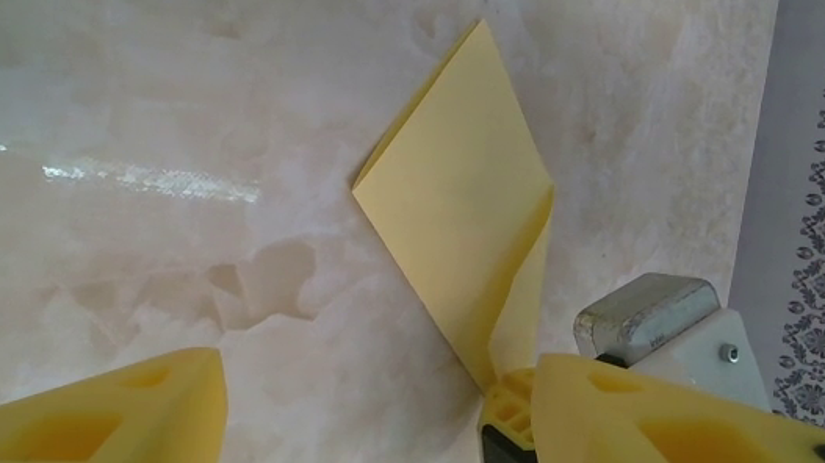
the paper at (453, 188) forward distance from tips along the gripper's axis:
15.2cm
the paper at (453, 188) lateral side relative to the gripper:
right
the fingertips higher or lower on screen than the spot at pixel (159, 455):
higher
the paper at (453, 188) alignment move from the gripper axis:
right 3.0cm, then down 5.1cm
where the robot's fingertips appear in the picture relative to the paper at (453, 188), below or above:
below
